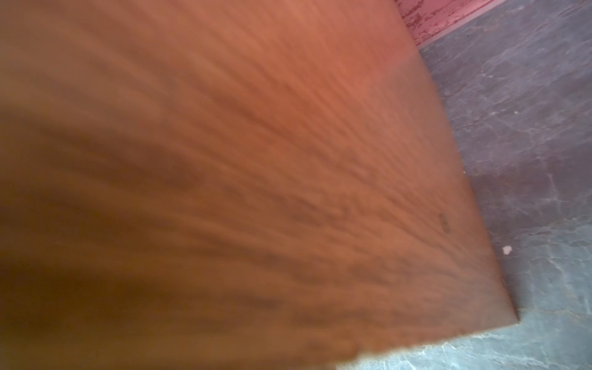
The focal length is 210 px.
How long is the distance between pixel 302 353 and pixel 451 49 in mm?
384

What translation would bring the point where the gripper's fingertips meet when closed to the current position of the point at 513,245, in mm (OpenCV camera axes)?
(193, 2, 85)

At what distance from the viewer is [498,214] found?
0.192 metres

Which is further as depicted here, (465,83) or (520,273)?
(465,83)

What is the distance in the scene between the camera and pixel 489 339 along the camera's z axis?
17.2cm

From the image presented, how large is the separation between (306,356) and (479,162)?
10.84 inches

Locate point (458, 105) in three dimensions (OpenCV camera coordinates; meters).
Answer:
(0.203, -0.085, 0.251)

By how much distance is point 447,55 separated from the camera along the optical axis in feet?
0.930

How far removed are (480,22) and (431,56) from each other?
0.057 m

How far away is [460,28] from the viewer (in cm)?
28.2

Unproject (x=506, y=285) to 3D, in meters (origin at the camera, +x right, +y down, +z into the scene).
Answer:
(0.181, 0.083, 0.174)

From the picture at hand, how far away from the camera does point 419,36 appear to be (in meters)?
0.329

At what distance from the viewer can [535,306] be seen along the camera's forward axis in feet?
0.525

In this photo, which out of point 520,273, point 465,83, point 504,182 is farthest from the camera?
point 465,83

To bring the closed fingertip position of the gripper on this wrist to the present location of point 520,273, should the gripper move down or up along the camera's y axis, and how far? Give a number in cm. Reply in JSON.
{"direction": "down", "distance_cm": 2.2}

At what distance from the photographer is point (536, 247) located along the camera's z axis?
169 mm

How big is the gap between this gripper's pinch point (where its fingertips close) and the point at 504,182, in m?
0.233

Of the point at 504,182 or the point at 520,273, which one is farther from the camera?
the point at 504,182

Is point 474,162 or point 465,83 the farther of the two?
point 465,83

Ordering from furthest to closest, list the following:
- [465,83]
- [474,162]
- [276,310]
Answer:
[465,83] > [474,162] > [276,310]

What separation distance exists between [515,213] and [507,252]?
3.3 centimetres

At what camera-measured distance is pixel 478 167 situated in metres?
0.216

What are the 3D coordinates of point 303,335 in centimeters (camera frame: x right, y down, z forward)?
(0.1, 1.8, 2.5)

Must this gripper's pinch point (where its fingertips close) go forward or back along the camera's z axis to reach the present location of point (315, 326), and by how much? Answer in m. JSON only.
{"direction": "back", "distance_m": 0.068}

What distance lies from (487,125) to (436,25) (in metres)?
0.189

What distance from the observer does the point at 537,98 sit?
200 mm

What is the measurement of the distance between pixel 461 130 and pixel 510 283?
15.2 cm
